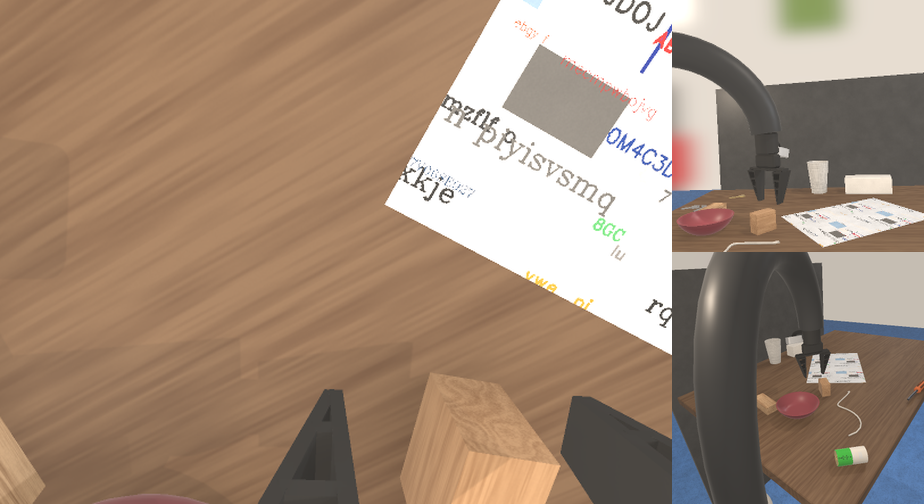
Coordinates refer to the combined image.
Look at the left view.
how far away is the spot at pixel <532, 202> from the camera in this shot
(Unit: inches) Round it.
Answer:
The spot at pixel <532, 202> lies at roughly 6 in from the camera.
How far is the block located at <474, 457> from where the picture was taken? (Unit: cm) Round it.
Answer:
From where the picture was taken, the block located at <474, 457> is about 13 cm away.
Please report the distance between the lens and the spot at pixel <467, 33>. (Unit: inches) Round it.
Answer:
The spot at pixel <467, 33> is at a depth of 5 in.
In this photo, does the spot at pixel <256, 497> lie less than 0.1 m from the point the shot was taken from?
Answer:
No
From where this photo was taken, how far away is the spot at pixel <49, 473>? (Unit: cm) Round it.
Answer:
The spot at pixel <49, 473> is at a depth of 17 cm.
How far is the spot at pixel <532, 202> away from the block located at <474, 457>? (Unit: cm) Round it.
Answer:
The distance from the spot at pixel <532, 202> to the block located at <474, 457> is 8 cm.
